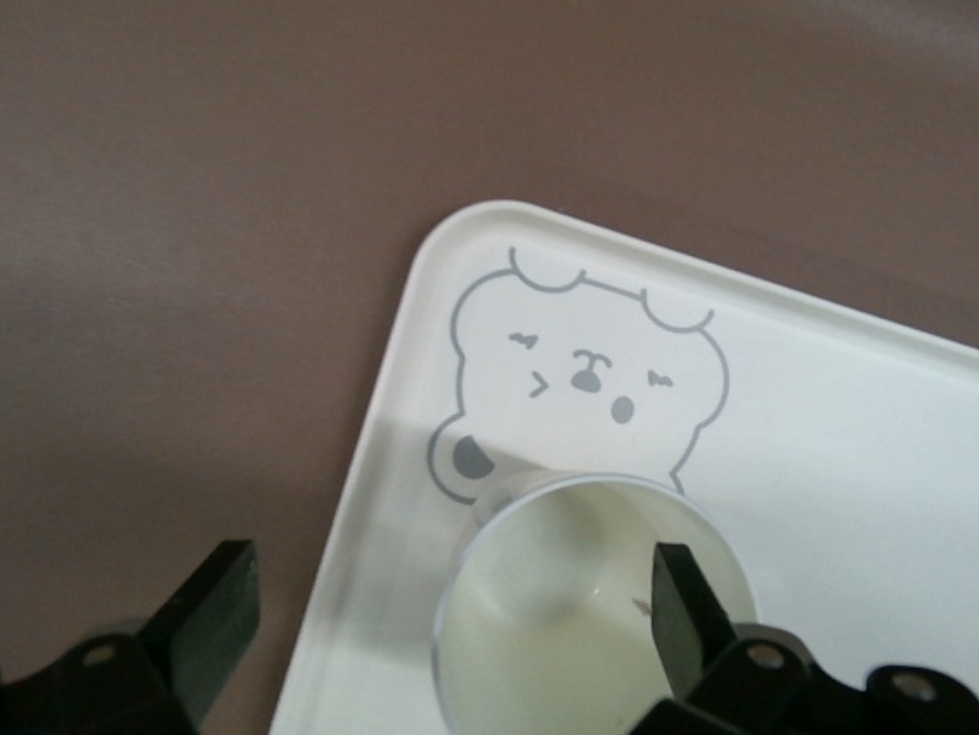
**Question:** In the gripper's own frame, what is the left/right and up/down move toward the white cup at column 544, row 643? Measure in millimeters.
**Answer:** Right: 26 mm and down: 46 mm.

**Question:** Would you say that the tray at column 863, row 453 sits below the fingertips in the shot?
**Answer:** No.

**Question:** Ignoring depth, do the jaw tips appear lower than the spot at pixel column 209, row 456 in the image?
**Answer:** Yes.

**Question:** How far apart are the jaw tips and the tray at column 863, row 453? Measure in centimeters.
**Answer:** 17.2 cm.

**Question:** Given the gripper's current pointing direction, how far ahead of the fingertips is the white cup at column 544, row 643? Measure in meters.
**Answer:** 0.050 m.

